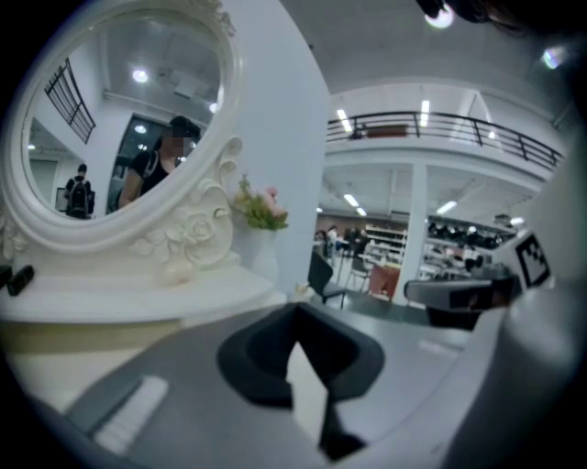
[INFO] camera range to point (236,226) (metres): 0.4
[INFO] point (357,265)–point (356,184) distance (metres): 2.1
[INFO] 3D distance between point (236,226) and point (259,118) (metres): 0.3
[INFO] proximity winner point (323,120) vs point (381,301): point (323,120)
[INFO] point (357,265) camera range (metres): 2.8
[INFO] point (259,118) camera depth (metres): 0.3
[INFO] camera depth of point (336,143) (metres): 2.4
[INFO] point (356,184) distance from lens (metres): 3.4
